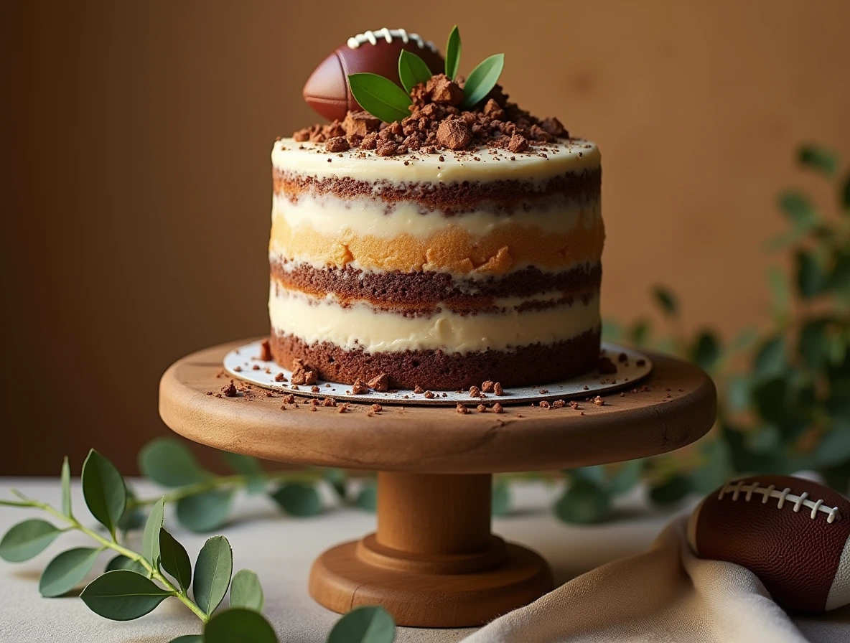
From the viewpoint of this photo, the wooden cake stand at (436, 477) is 837 millimeters away.
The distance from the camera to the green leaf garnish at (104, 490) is 815 millimeters.
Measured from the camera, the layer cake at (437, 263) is 774 millimeters away.
